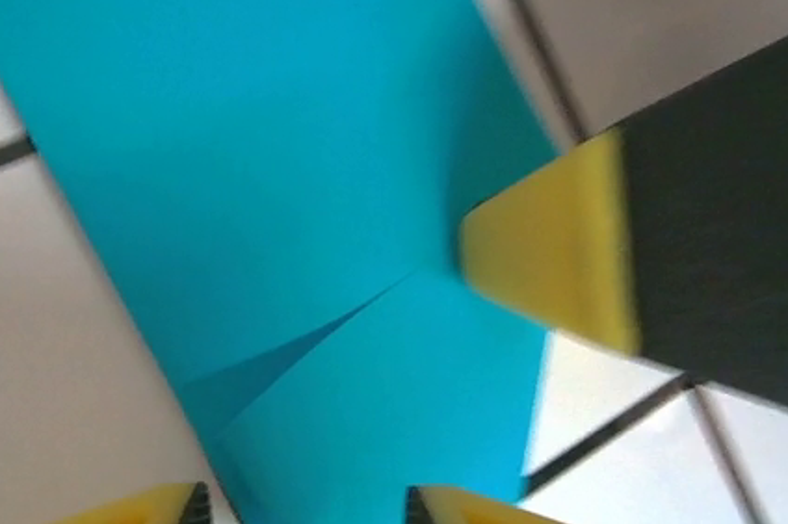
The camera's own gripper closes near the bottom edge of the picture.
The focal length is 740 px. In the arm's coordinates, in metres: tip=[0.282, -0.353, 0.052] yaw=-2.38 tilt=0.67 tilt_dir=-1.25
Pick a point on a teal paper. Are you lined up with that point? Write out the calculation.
Teal paper: pixel (419, 394)
Where the gripper would land if lowered vertically: (235, 470)
Error right in the image ≈ 0.036 m
Error up in the image ≈ 0.013 m
Image right, in the arm's axes = (cos(yaw), sin(yaw)) = (cos(-2.38), sin(-2.38)) = (-0.724, -0.690)
Image up, in the arm's axes = (-sin(yaw), cos(yaw)) = (0.690, -0.724)
Move = error right × image right + error up × image up = 0.036 × (-0.724, -0.690) + 0.013 × (0.690, -0.724) = (-0.017, -0.034) m
Goal = tip + move = (0.282, -0.353) + (-0.017, -0.034) = (0.265, -0.387) m
Distance to move = √((-0.017)² + (-0.034)²) = 0.038 m
Lined up (within 0.02 m)? 0.038 ≥ 0.02, so no
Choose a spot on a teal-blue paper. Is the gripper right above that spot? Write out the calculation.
Teal-blue paper: pixel (223, 21)
Where the gripper would land if lowered vertically: (235, 470)
Error right in the image ≈ -0.003 m
Error up in the image ≈ 0.083 m
Image right, in the arm's axes = (cos(yaw), sin(yaw)) = (cos(-2.38), sin(-2.38)) = (-0.724, -0.690)
Image up, in the arm's axes = (-sin(yaw), cos(yaw)) = (0.690, -0.724)
Move = error right × image right + error up × image up = -0.003 × (-0.724, -0.690) + 0.083 × (0.690, -0.724) = (0.059, -0.058) m
Goal = tip + move = (0.282, -0.353) + (0.059, -0.058) = (0.341, -0.411) m
Distance to move = √(0.059² + (-0.058)²) = 0.083 m
Lined up (within 0.02 m)? 0.083 ≥ 0.02, so no
